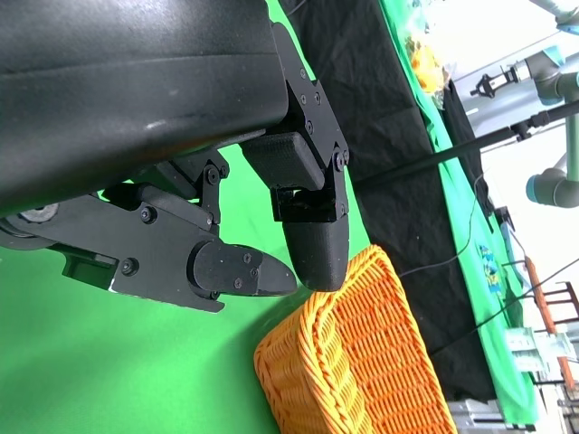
**Question:** camera to the point at (426, 128) distance pls
A rough figure will do.
**Answer:** About 78 cm.

**Question:** Is it the point at (363, 210) or the point at (105, 413) that's farther from the camera?
**Answer:** That's the point at (363, 210).

**Question:** Along the viewing direction, how far away is the point at (525, 174)? A rough figure will do.
**Answer:** I'd estimate 167 cm.

**Question:** What's the z-distance of the point at (44, 329) from the camera? A rough figure will do.
**Answer:** Depth: 19 cm.

**Question:** Is the point at (492, 107) or the point at (407, 326) the nearer one?
**Answer:** Going with the point at (407, 326).

**Question:** Tell me the distance between the point at (407, 326) and the point at (105, 413). A rough figure will do.
**Answer:** About 29 cm apart.

